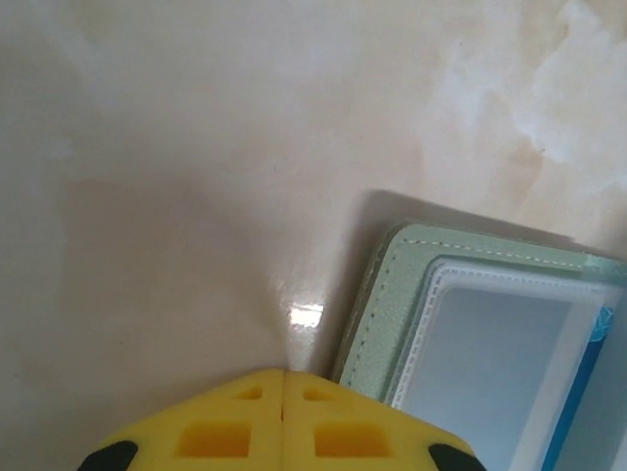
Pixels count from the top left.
What's the depth to point (x=93, y=225)? (Unit: m) A rough figure will do. Just the number. Answer: 0.07
whether point (x=303, y=1) is farther from the viewer than point (x=417, y=256)
Reply YES or NO. Answer: NO
Estimate the distance between the camera and point (x=39, y=231). (Unit: m) A rough figure will do. Just the number. Answer: 0.06
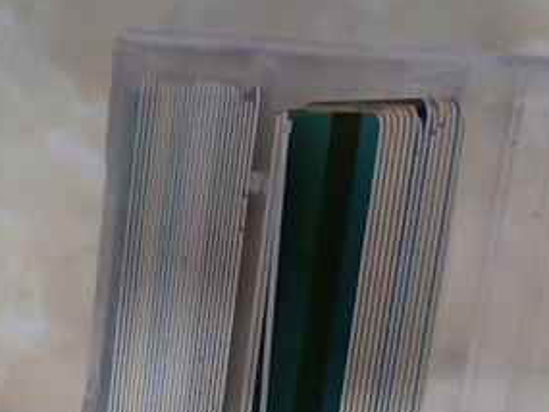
What's the depth to point (x=501, y=16)? (Unit: m) A rough figure will do. Just the number. Answer: 0.17
whether point (x=301, y=87) is farther from the viewer than point (x=370, y=224)
Reply YES or NO. Answer: YES
Estimate the distance between the camera and point (x=318, y=118). (Unit: m) A rough figure will do. Just the number. Answer: 0.12
